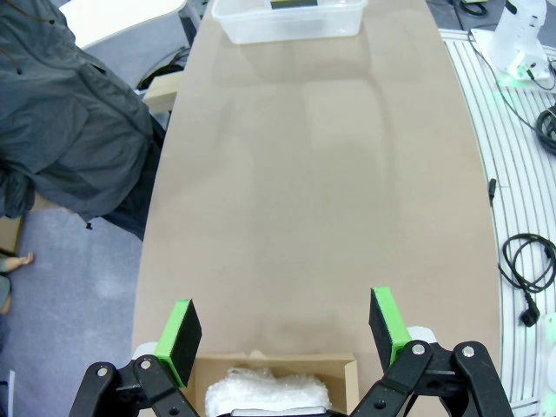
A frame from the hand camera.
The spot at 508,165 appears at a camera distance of 592 millimetres.
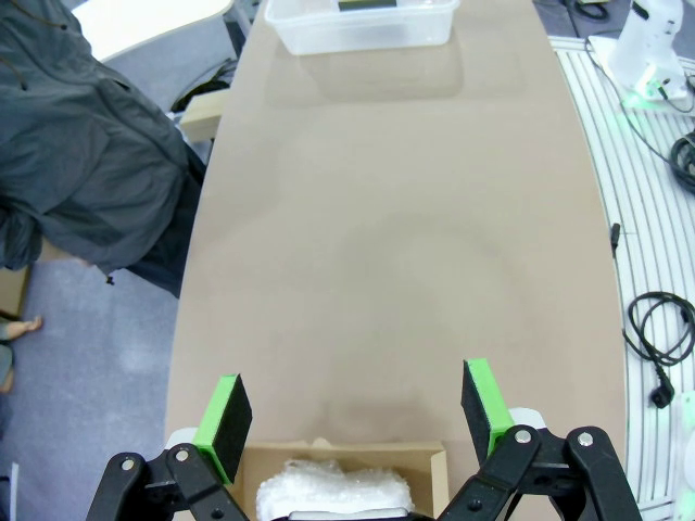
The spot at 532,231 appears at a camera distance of 478 millimetres.
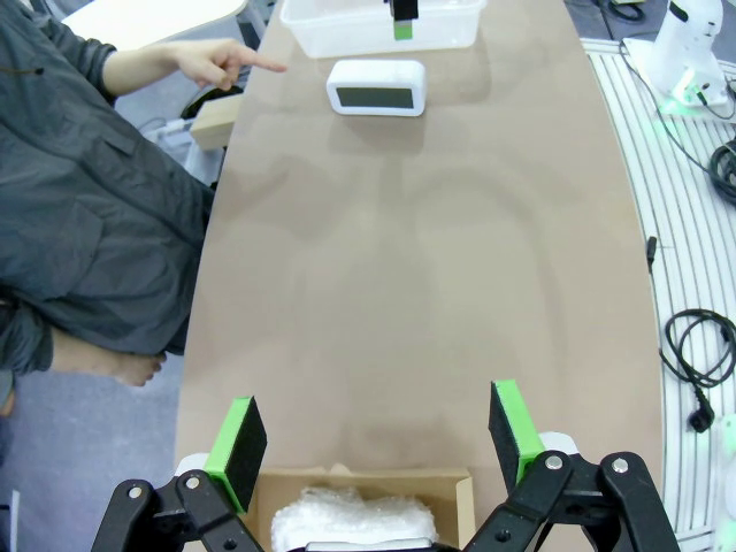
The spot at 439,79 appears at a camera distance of 595 millimetres.
